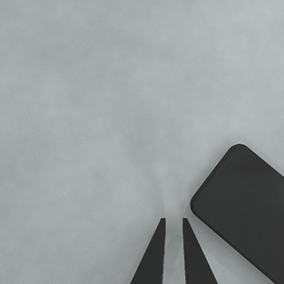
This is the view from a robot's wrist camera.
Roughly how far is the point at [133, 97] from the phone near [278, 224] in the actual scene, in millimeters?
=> I get 163 millimeters.
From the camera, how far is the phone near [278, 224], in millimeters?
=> Around 139 millimeters.
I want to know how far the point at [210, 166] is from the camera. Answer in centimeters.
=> Estimated at 16.0 centimeters.
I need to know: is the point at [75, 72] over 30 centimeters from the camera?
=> no
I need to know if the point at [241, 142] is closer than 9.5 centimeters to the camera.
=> no
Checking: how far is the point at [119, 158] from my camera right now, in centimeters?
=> It's roughly 16.6 centimeters from the lens.
